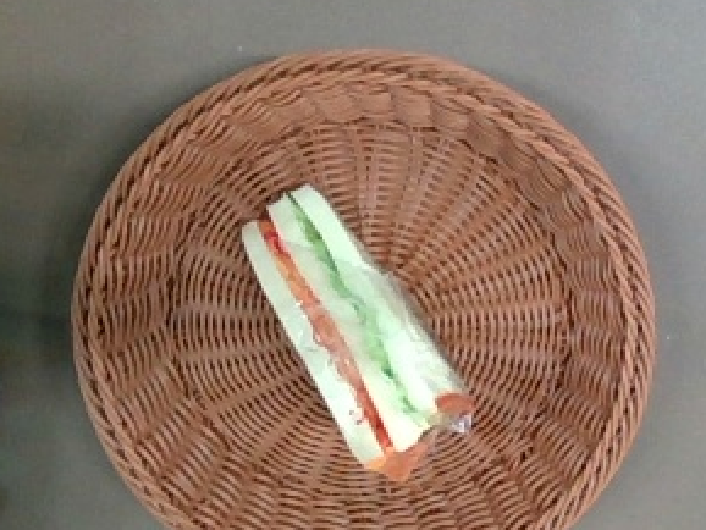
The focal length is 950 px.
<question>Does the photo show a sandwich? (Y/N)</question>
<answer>Y.</answer>
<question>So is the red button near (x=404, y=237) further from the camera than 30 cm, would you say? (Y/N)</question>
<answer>I can't spot any red button.</answer>
